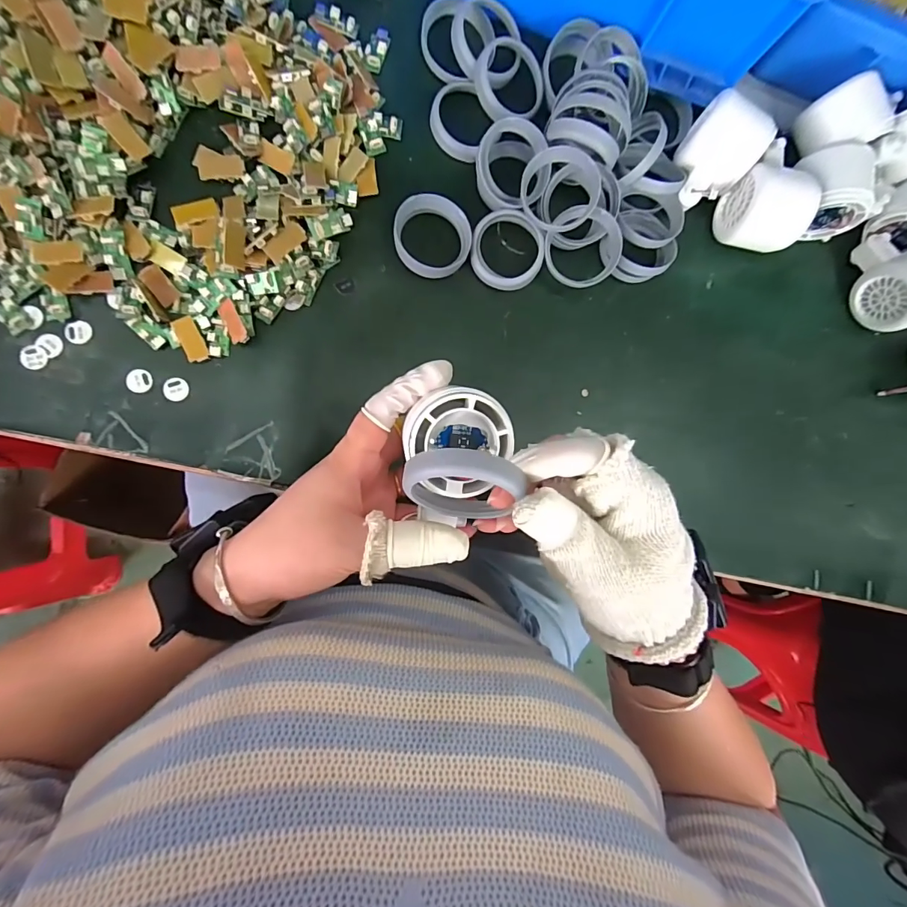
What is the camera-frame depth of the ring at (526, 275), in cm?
34.1
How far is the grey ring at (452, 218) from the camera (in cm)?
33.3
